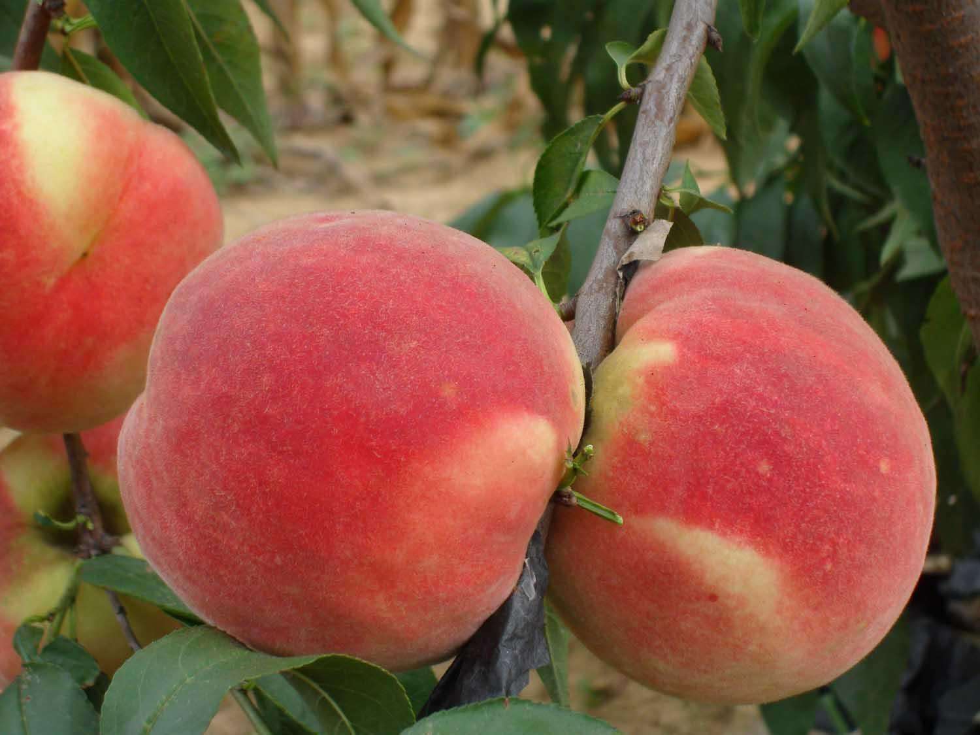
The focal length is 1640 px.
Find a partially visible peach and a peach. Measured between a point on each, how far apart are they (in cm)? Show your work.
Partially visible peach: pixel (744, 486), depth ≈ 28.8 cm
Peach: pixel (351, 435), depth ≈ 27.3 cm
Gap in the image plane ≈ 6.8 cm
Depth gap = 28.8 − 27.3 = 1.5 cm
Distance = √(gap in the image plane² + depth gap²) = √(6.8² + 1.5²) = 7.0 cm
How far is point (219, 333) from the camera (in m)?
0.28
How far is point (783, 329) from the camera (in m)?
0.30
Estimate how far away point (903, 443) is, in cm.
29.9
